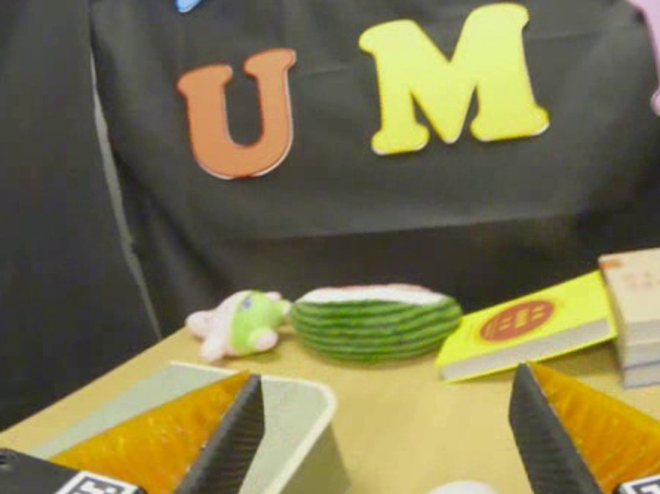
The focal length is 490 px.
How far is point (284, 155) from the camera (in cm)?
122.4
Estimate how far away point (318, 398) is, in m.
0.406
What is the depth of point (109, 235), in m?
1.387
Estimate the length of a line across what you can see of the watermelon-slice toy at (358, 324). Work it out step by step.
Actual span ≈ 29.2 cm
Opposite edges: (293, 328), (460, 318)
Apparent span = √((460 − 293)² + (328 − 318)²) = 167 px
